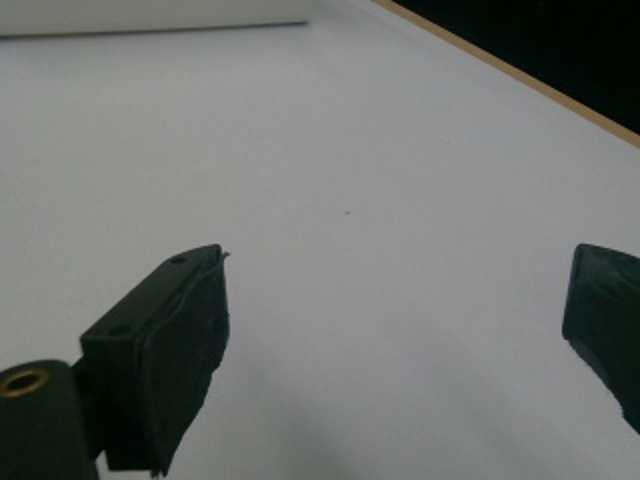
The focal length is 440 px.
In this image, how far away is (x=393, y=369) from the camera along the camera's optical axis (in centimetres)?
16.0

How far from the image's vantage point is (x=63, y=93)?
0.821 ft

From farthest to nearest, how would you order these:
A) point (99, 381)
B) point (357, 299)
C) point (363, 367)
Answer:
1. point (357, 299)
2. point (363, 367)
3. point (99, 381)

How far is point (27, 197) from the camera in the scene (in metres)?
0.191

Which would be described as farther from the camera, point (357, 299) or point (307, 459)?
point (357, 299)

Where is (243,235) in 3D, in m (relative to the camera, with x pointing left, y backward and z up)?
(0.034, -0.197, 0.002)

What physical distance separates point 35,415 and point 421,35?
478 millimetres

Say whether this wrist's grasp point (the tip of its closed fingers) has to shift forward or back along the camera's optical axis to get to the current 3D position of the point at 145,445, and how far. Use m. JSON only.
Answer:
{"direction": "back", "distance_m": 0.044}

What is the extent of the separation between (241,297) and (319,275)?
0.113ft

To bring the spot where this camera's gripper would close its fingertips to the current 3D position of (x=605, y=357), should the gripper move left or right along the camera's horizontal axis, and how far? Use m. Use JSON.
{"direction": "right", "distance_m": 0.036}

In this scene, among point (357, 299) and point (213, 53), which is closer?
point (357, 299)

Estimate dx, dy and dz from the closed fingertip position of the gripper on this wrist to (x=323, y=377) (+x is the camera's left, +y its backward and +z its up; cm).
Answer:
(1.7, -4.3, -4.2)

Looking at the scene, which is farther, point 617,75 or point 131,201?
point 617,75

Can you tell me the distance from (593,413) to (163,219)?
0.634 ft

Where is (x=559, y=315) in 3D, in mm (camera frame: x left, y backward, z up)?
(-112, -194, -35)

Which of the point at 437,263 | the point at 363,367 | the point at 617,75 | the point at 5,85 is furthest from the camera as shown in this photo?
the point at 617,75

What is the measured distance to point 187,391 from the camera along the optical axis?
76mm

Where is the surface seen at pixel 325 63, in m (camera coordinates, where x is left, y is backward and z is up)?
(-0.005, -0.346, 0.141)

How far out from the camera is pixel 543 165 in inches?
11.60

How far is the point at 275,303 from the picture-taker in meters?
0.173

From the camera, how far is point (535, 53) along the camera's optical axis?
57.52 inches

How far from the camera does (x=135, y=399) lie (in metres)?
0.064

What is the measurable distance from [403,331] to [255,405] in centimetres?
6.5

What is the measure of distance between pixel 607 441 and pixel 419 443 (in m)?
0.075

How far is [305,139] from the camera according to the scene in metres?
0.261

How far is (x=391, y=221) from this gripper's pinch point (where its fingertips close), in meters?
0.113

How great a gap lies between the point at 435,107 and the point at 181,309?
300 millimetres
